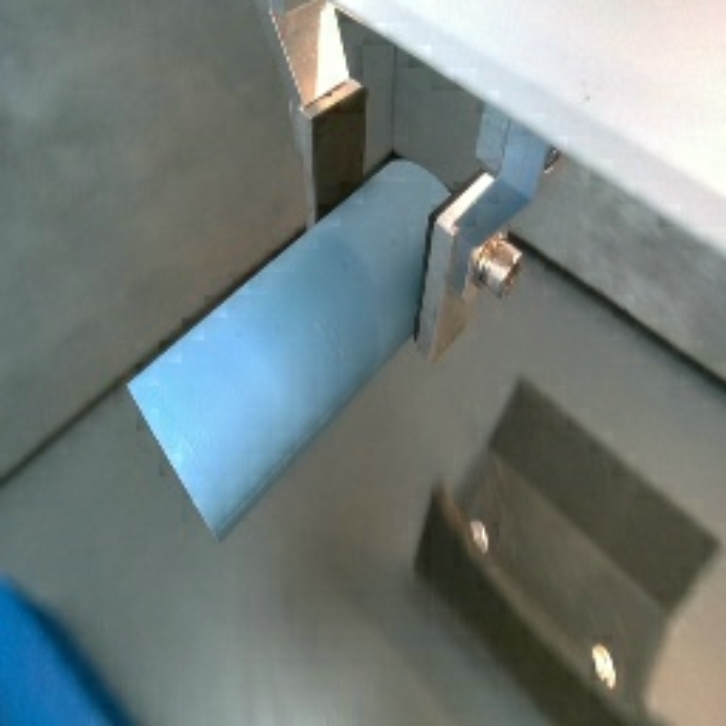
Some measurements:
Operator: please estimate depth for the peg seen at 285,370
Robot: 123 mm
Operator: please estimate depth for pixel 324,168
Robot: 150 mm
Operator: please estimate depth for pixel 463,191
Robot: 120 mm
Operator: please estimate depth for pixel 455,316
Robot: 138 mm
